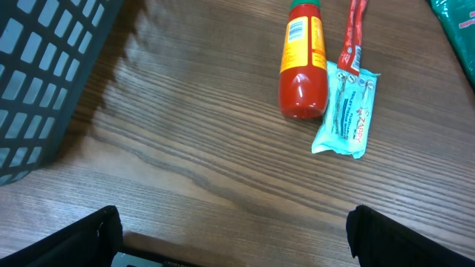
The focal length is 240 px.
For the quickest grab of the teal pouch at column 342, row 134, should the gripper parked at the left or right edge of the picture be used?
right
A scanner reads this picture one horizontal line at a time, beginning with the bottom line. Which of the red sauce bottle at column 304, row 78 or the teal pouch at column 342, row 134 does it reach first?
the teal pouch
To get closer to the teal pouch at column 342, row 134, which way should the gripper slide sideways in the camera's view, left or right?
right
